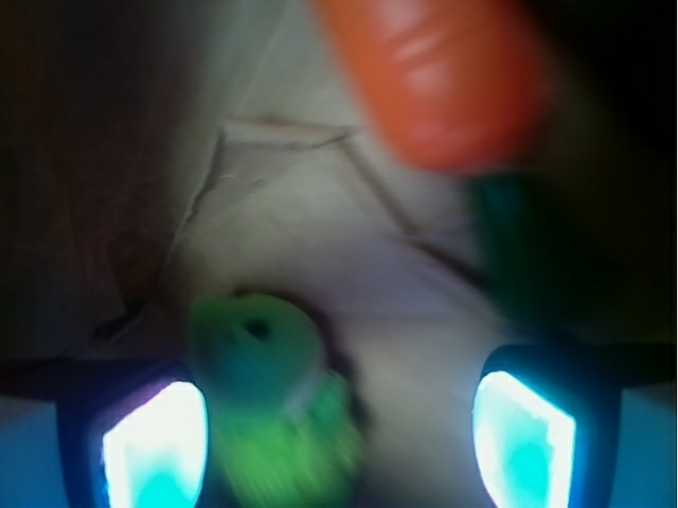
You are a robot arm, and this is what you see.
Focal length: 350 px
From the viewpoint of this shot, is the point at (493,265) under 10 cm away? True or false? true
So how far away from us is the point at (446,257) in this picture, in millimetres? Its depth is about 85 mm.
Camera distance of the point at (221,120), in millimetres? Roughly 92 mm.
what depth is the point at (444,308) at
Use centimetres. Roughly 9.0 cm.
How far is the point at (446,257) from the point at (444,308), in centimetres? 1.4 cm
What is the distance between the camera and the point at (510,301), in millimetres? About 82 mm.
